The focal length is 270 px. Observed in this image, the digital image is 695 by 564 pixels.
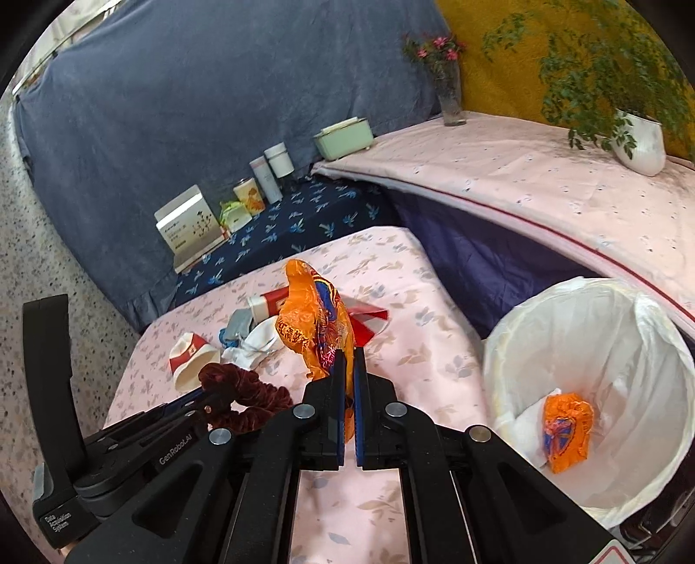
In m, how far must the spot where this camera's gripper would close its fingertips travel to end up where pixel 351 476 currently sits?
0.135

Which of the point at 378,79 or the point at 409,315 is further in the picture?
the point at 378,79

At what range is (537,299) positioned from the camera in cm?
23.0

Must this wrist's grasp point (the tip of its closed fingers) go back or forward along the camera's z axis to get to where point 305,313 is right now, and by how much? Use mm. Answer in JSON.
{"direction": "forward", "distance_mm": 60}

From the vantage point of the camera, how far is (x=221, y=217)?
0.942 meters

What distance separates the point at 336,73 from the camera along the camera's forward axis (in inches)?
31.31

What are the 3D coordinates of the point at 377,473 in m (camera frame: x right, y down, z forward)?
(0.023, 0.151, 0.186)

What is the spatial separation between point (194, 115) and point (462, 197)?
91.6 cm

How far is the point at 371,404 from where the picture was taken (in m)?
0.087

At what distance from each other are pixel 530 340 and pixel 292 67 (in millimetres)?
1096

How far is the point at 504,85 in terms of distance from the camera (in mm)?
671

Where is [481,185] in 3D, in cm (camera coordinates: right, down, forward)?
(22.0, -17.8, 38.7)

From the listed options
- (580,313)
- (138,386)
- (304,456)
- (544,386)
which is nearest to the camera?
(304,456)

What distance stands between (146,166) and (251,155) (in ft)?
1.357

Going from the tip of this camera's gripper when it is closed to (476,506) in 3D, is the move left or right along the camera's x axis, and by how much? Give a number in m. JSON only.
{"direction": "right", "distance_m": 0.031}

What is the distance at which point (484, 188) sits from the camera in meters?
0.380

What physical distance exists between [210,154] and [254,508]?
3.475 feet

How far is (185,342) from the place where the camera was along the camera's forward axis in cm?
36.8

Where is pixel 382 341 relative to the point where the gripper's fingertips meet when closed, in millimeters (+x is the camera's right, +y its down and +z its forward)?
(35, 18, 161)

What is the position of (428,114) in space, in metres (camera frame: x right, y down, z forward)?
(0.370, -0.825, 1.017)

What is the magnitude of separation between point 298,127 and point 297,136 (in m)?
0.038

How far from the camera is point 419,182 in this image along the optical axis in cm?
50.2

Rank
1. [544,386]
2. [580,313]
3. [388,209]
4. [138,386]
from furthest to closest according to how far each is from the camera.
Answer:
1. [388,209]
2. [138,386]
3. [544,386]
4. [580,313]

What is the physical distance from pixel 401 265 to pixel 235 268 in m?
0.485

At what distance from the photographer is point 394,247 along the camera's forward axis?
1.371 feet

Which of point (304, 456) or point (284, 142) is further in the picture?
point (284, 142)

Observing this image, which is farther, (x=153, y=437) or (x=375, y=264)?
(x=375, y=264)
